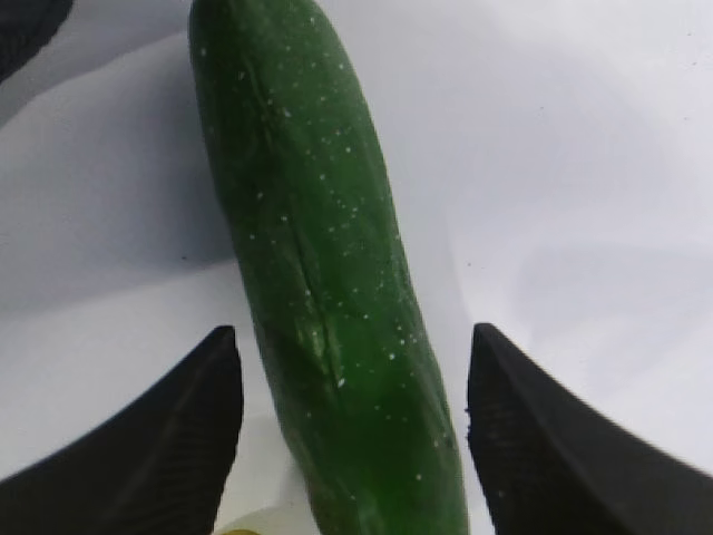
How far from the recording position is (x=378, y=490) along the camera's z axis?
113 mm

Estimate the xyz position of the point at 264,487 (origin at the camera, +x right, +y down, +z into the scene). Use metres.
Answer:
(-0.027, 0.067, 0.154)

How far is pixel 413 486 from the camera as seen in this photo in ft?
0.377

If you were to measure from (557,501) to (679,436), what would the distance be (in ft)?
0.474

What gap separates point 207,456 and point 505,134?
0.140 metres

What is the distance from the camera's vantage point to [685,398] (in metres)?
0.189

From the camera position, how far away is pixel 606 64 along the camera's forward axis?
0.647ft

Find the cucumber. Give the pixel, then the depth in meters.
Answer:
(319, 278), 0.115 meters

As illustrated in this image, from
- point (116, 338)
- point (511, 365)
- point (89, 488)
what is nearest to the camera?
point (89, 488)

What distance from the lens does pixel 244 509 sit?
152mm

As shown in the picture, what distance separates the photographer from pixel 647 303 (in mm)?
191

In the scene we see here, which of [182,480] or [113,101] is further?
[113,101]

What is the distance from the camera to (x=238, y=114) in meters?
0.120

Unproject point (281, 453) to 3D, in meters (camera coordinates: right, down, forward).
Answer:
(-0.022, 0.059, 0.156)

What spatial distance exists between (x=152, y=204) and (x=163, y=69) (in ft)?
0.135

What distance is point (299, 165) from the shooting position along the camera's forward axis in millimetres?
117

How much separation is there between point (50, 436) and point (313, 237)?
94 mm
